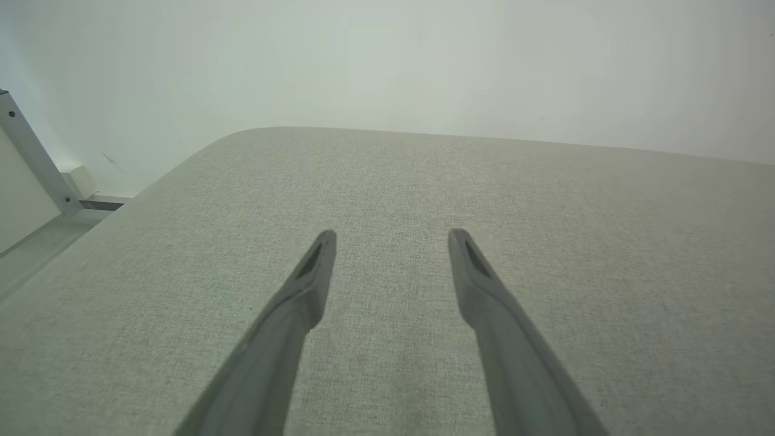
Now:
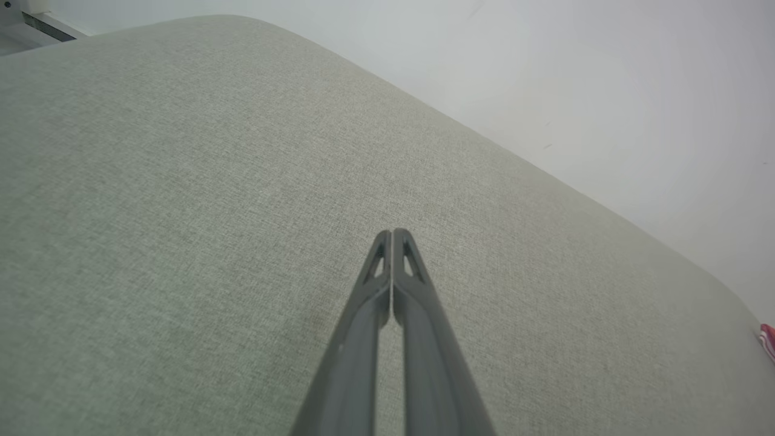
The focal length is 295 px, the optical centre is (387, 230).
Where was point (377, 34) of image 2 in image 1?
[346, 94]
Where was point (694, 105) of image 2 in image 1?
[667, 14]
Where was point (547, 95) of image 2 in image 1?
[517, 73]
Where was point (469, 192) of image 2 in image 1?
[467, 194]
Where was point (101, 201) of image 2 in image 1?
[170, 322]
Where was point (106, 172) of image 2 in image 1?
[168, 299]
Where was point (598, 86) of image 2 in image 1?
[562, 43]
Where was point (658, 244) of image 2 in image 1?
[697, 161]
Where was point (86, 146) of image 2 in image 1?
[149, 285]
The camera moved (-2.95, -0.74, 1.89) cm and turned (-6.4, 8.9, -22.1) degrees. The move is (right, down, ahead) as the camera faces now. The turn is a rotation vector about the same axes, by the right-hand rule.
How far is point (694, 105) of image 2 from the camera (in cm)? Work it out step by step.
Same point in image 1: (667, 14)
Lens distortion: too large to triangulate
Depth ≈ 50.3 cm
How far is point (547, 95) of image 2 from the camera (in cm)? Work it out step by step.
Same point in image 1: (517, 73)
Lens distortion: small
Corrected for the turn = (517, 73) rotated by (6.4, -8.9, 22.1) degrees = (526, 94)
Parallax in x = 526 - 547 = -21 px
Pixels from centre = 526 - 387 = 139 px
Depth = (focal length · move right - pixels from centre · move ahead) / parallax = (295 · (-2.95) - 139 · 1.89) / (-21) = (-870.25 - 262.71) / (-21) = -1132.96 / (-21) = 54.0 cm
